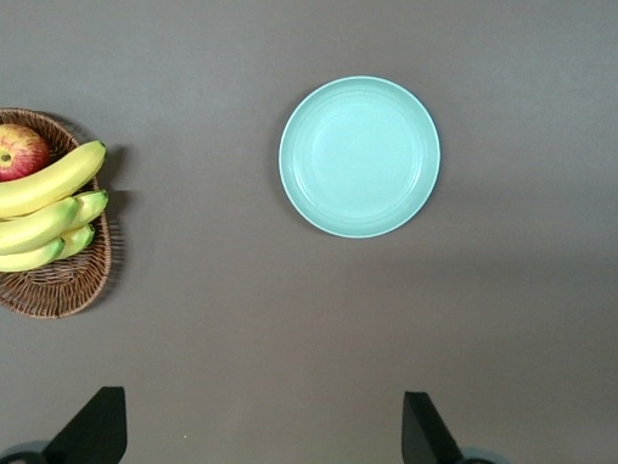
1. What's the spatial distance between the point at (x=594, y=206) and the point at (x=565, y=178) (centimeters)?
5.6 cm or so.
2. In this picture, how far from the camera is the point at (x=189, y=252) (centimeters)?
The point at (x=189, y=252) sits about 64.4 cm away.
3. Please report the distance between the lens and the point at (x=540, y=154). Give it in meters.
0.610 m from the camera.
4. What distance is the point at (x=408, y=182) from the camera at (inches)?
Close to 24.0 in.
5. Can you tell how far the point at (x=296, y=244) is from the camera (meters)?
The camera is 0.639 m from the point at (x=296, y=244).
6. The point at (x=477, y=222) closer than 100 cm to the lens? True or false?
true
